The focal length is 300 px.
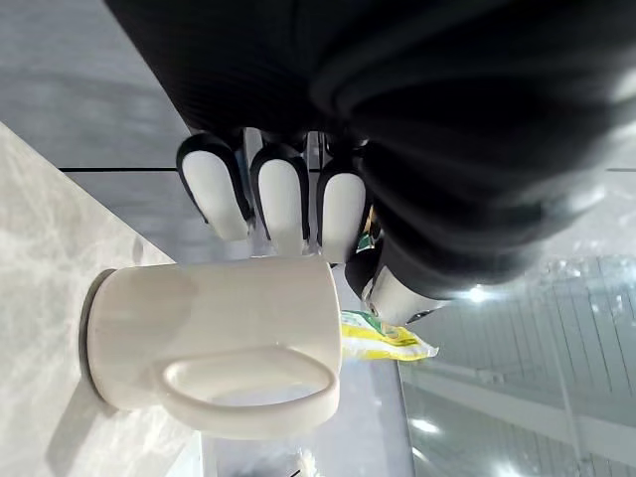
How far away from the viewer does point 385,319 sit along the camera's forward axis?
11.3cm

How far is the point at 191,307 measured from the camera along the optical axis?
11.2 centimetres

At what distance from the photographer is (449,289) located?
0.084m

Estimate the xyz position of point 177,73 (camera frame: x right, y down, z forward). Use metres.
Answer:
(-0.031, -0.037, 0.062)

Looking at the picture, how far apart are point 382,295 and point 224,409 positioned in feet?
0.197

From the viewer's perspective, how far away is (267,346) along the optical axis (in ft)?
0.350

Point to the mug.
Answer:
(214, 329)

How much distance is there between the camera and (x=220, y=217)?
0.337 ft

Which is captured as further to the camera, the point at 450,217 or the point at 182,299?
the point at 182,299

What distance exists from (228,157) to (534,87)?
0.231 feet

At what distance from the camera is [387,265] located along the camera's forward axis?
0.306 ft

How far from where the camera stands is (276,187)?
91 mm

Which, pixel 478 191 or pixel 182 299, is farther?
pixel 182 299

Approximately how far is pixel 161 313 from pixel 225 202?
0.048 m

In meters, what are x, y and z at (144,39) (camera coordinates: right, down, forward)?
(-0.035, -0.040, 0.058)

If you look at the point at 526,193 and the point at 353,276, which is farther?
the point at 353,276

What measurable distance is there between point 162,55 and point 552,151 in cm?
7.7

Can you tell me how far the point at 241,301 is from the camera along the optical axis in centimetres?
11.0
